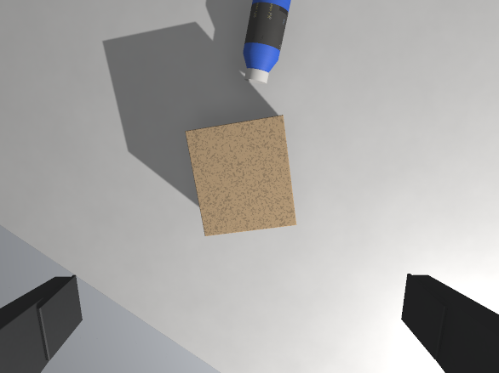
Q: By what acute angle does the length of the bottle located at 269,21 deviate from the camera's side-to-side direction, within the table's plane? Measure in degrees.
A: Roughly 78°.
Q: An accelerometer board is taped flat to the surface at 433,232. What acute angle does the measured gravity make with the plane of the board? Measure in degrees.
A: Roughly 90°.
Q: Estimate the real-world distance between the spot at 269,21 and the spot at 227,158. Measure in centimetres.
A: Roughly 17.0 cm.
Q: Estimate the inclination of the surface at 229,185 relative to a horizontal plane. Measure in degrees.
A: Roughly 0°.
